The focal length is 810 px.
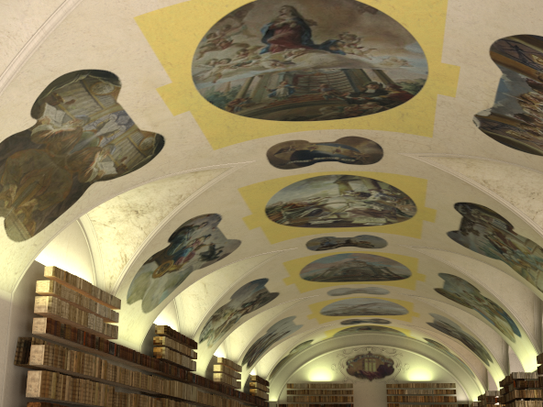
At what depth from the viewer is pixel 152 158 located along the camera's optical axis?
50.4 ft

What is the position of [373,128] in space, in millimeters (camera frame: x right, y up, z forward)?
(1957, 1437, 15680)

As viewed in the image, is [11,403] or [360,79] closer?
[360,79]

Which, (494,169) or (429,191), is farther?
(429,191)

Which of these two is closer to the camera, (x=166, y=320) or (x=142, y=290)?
(x=142, y=290)

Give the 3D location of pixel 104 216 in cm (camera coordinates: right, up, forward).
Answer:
(-378, -30, 1820)

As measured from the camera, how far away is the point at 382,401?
42137 millimetres

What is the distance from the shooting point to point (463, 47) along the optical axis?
11.8 metres

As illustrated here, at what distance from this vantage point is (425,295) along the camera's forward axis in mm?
30663

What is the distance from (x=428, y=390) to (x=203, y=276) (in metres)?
21.6

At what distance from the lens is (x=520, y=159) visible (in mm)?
14807

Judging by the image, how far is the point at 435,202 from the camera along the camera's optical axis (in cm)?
1931

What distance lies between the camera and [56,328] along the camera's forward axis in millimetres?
15089

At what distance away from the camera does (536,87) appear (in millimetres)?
12085

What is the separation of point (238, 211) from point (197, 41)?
8.29m

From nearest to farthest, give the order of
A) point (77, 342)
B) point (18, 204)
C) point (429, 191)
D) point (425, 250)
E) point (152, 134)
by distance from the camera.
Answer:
point (18, 204) < point (152, 134) < point (77, 342) < point (429, 191) < point (425, 250)

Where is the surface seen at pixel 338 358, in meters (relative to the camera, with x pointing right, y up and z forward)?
(3.51, -8.13, 43.04)

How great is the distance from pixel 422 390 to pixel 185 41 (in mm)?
32664

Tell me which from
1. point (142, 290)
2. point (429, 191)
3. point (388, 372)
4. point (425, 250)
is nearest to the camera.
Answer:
point (429, 191)

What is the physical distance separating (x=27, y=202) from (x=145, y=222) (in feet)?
16.2

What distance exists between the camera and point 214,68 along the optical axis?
42.6ft

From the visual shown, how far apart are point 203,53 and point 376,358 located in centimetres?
3267

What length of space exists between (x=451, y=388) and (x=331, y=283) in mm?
14770
